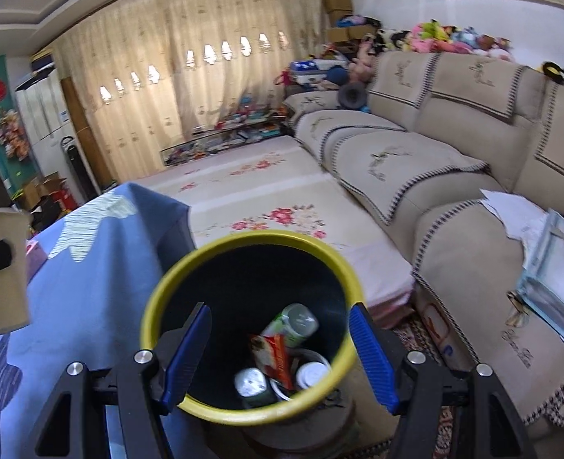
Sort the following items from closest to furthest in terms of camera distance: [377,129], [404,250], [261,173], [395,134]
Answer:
[404,250] < [395,134] < [377,129] < [261,173]

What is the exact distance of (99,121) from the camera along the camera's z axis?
208.7 centimetres

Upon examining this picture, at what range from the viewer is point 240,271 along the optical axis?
13.23 inches

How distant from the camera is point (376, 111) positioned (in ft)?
5.389

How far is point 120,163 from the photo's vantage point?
7.926 ft

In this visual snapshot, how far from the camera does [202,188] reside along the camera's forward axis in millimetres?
1680

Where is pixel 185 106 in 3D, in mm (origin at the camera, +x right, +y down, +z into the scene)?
(-1058, -1366, 2399)

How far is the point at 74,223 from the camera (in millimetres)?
349

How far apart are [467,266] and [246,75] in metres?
2.647

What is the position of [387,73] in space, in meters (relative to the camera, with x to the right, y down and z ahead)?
(0.766, -1.147, 1.458)

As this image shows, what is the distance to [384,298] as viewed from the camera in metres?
0.742

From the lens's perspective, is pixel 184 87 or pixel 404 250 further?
pixel 184 87

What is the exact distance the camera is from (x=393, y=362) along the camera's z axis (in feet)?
0.230

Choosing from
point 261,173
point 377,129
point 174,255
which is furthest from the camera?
point 261,173

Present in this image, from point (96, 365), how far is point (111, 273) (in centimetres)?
12.7

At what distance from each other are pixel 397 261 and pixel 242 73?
2.449 meters

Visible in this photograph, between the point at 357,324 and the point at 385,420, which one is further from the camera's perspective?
the point at 385,420

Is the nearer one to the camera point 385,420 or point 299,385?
point 299,385

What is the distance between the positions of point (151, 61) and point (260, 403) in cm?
296.8

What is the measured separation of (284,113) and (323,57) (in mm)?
750

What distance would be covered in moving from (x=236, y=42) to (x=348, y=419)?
2.929 metres

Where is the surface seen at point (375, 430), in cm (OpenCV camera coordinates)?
(29.7, 62.0, 55.7)

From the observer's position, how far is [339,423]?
315mm
